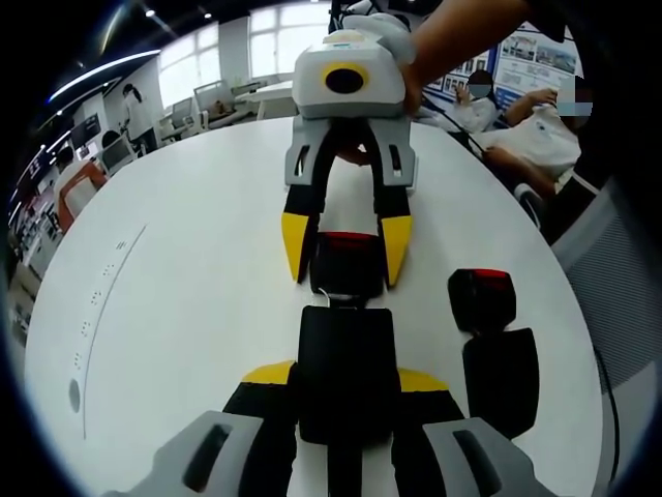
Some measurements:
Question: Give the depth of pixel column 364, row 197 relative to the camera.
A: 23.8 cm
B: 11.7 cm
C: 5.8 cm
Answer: A: 23.8 cm

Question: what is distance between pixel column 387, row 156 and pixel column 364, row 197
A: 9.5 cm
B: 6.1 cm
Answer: A: 9.5 cm

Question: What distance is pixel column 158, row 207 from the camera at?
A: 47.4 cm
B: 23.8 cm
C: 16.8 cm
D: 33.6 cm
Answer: B: 23.8 cm

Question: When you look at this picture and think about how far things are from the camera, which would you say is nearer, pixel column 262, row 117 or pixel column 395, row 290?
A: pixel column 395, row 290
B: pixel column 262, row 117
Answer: A: pixel column 395, row 290

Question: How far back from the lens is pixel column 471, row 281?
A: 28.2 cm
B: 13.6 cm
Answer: B: 13.6 cm

